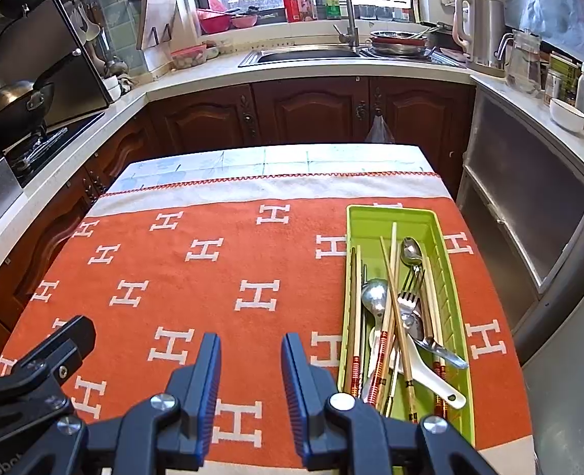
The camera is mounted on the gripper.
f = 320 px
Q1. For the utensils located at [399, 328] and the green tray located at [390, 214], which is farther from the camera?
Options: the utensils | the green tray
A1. the green tray

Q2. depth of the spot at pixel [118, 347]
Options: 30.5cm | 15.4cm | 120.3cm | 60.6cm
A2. 30.5cm

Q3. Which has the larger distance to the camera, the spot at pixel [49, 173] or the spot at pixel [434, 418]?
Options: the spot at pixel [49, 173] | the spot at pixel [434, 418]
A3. the spot at pixel [49, 173]

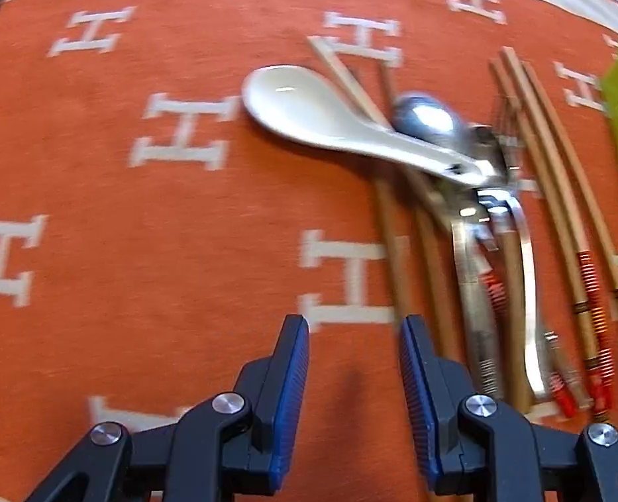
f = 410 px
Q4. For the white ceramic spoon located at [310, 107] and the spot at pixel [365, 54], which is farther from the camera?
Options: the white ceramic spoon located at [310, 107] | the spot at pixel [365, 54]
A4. the spot at pixel [365, 54]

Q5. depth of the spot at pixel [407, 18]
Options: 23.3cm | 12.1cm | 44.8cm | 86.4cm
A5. 23.3cm

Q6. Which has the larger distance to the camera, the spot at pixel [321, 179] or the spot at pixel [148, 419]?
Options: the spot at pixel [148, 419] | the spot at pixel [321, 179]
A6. the spot at pixel [321, 179]

